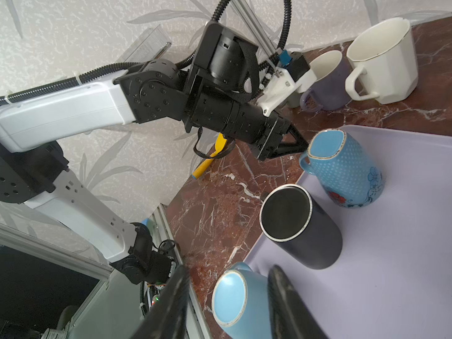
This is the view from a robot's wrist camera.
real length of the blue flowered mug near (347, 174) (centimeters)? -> 12.1 cm
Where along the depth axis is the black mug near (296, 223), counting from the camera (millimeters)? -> 265 mm
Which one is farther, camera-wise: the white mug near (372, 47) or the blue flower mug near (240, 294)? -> The white mug
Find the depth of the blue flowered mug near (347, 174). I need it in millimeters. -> 280 mm
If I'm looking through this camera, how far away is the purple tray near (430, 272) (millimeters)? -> 228 mm
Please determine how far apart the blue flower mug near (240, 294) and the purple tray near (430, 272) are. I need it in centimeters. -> 21.1 cm
